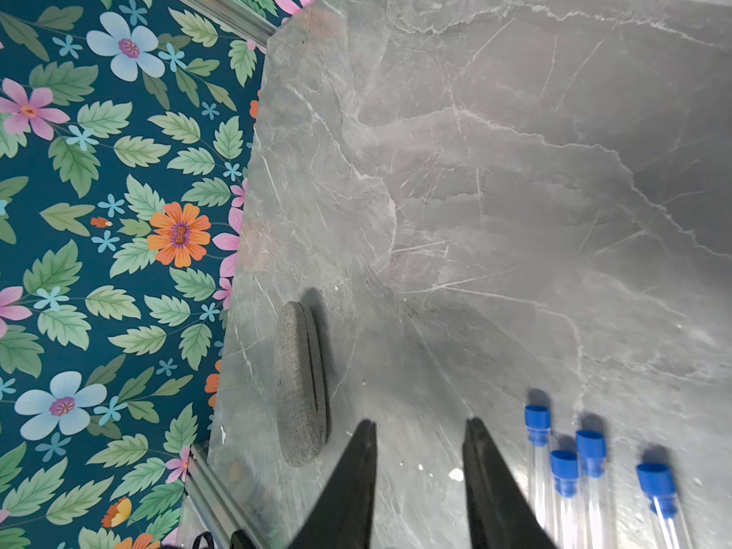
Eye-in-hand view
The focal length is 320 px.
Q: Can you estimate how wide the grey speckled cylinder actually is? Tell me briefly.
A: 5.5 centimeters, roughly.
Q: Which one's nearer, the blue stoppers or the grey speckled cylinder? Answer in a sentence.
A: Pretty sure it's the blue stoppers.
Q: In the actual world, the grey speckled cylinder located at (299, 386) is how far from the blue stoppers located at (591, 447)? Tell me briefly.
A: 27.0 centimeters
